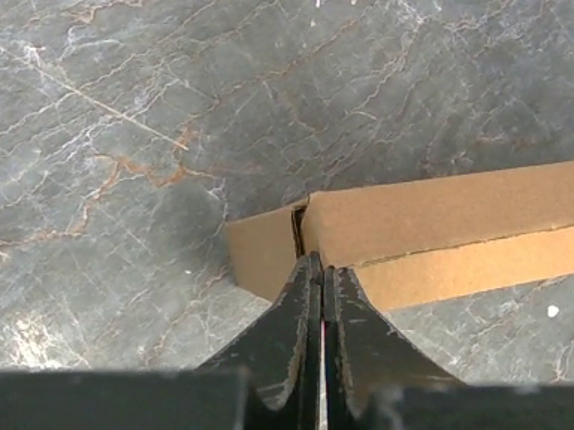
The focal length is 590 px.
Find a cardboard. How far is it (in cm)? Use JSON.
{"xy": [420, 241], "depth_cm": 14.8}
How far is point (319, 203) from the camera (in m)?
0.152
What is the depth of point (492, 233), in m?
0.152
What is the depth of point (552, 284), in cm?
32.6
